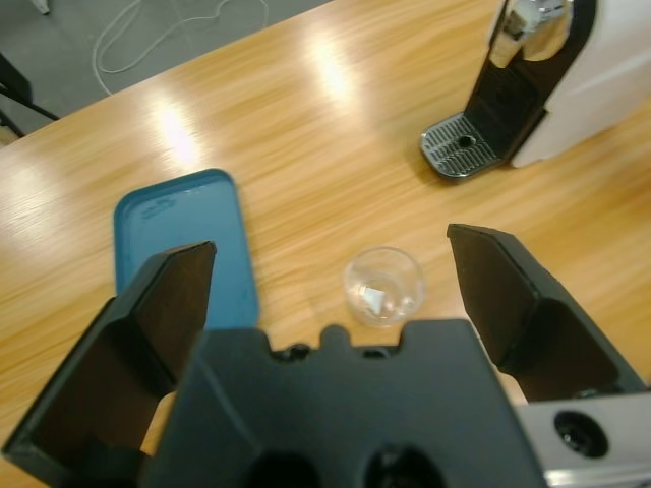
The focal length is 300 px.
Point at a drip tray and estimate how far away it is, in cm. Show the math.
Pixel: (453, 146)
Opposite edges: (430, 162), (482, 136)
Apparent span = sqrt((482 - 430)**2 + (162 - 136)**2) = 58 px
Actual span ~ 7.3 cm
Distance from the camera = focal length * actual span / apparent span = 300 * 7.3 / 58 = 37.8 cm
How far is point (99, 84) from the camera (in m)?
1.544
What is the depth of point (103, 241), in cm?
40.6
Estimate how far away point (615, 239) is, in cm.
34.8
